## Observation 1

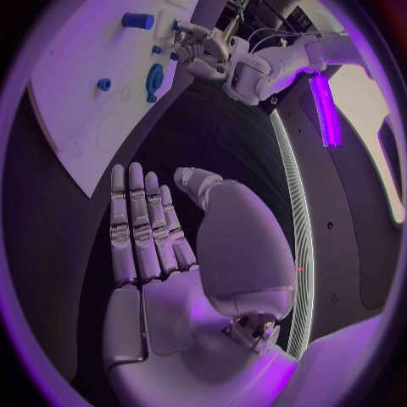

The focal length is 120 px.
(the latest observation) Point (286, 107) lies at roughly 1.95 m from the camera.
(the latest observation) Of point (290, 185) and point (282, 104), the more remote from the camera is point (282, 104).
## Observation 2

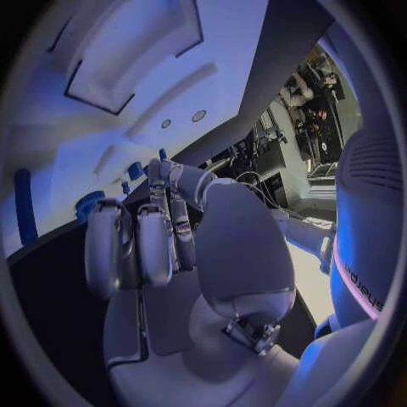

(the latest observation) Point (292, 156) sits 2.36 m from the camera.
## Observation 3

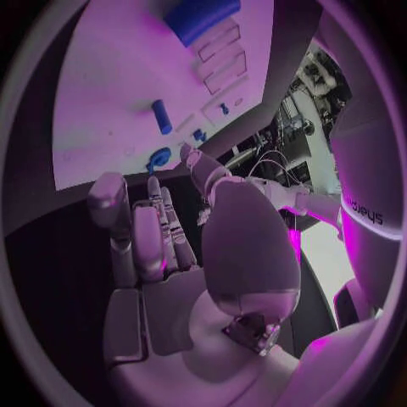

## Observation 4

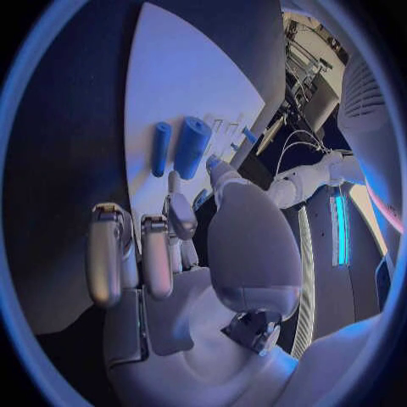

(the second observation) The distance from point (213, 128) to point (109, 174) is 0.22 m.
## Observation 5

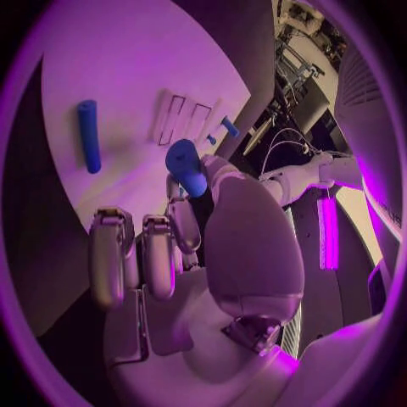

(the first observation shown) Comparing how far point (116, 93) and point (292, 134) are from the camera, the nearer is point (116, 93).
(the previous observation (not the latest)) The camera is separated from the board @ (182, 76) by 0.08 m.
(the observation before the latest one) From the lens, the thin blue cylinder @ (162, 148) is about 0.10 m away.
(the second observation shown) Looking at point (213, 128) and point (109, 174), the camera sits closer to point (109, 174).
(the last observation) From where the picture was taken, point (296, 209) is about 2.39 m away.
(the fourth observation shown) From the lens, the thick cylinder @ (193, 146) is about 0.11 m away.
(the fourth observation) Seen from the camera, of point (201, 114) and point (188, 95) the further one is point (201, 114).
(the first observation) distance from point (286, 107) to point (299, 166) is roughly 1.44 m
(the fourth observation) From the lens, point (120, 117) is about 0.07 m away.
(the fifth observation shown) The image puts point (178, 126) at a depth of 0.13 m.
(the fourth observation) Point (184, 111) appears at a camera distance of 0.11 m.
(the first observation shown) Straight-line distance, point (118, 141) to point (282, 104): 3.58 m.
